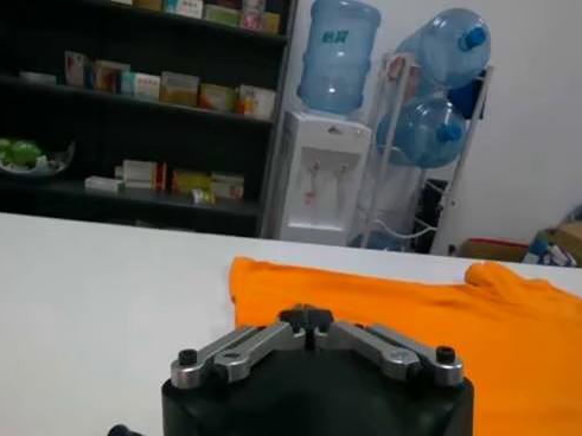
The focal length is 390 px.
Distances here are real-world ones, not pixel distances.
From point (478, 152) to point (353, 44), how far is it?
99.6 cm

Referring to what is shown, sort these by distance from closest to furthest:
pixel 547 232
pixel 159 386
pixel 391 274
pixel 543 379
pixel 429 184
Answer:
pixel 159 386, pixel 543 379, pixel 391 274, pixel 429 184, pixel 547 232

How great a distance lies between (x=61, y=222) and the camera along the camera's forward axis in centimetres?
49.8

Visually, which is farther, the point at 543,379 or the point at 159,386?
the point at 543,379

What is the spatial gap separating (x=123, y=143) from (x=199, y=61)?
49.5 cm

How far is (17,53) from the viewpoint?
1.554 meters

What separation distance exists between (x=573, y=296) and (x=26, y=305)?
674 mm

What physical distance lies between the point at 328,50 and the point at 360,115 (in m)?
0.486

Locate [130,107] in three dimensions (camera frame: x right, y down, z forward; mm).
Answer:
(-690, -477, 1667)

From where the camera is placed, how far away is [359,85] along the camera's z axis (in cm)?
152.9

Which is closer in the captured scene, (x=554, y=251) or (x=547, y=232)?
(x=554, y=251)

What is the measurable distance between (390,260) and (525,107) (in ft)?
6.042

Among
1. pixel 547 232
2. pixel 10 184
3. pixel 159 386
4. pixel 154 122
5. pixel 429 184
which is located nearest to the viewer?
pixel 159 386

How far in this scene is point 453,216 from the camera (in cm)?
213.7

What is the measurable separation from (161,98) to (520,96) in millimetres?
1716

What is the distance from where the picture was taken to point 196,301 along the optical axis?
1.290 ft

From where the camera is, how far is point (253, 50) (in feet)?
5.492

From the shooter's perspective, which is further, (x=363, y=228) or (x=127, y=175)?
(x=363, y=228)

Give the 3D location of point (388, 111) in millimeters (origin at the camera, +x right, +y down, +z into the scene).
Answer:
(418, -456, 1684)

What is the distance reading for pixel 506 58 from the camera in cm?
186.5

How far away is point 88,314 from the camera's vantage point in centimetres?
34.5

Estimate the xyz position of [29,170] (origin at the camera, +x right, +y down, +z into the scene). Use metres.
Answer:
(-0.983, -0.180, 1.436)

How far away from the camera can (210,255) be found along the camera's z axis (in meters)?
0.489
